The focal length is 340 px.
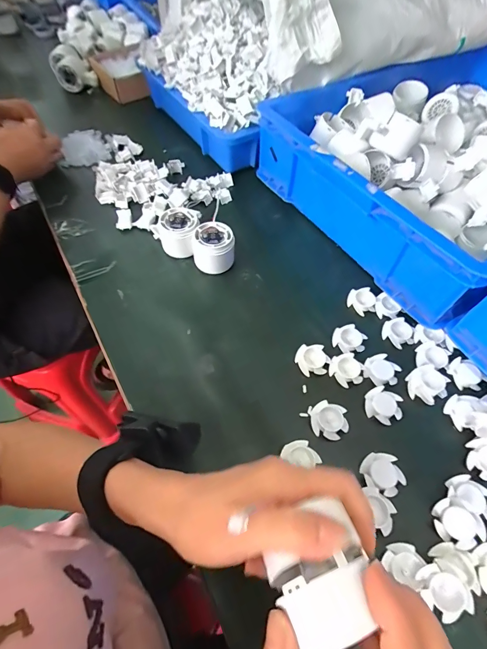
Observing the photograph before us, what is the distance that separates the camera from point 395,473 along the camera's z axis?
1.112ft

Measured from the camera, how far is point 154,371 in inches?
15.64

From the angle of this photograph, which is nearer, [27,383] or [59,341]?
[59,341]

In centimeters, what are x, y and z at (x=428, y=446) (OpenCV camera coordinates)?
(20.1, 13.3, 36.5)

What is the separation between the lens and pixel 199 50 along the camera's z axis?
0.601 meters

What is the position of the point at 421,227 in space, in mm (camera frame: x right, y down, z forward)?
(205, -111, 387)

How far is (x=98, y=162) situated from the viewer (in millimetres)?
596

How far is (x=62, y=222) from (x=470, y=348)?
23.64 inches

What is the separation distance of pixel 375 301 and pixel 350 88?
0.392m

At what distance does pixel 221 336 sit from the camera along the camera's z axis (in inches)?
16.77

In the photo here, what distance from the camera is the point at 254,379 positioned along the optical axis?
40.5 cm

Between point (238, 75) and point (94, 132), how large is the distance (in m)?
0.295

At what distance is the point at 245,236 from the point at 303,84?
26.9 cm

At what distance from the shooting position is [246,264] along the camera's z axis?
0.491 metres

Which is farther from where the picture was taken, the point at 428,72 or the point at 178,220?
the point at 428,72

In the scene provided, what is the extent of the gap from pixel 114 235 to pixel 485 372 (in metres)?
0.540

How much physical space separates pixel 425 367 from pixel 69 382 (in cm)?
71.9

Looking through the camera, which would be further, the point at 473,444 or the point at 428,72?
the point at 428,72

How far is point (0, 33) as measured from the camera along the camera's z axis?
955 mm

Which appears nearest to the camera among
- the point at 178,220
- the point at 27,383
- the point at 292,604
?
the point at 292,604

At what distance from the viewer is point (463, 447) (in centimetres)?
36.2

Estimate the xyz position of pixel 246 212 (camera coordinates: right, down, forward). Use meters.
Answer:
(0.005, -0.196, 0.587)

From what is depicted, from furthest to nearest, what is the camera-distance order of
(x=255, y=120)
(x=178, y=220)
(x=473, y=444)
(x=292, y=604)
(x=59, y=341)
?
(x=59, y=341) > (x=255, y=120) > (x=178, y=220) > (x=473, y=444) > (x=292, y=604)
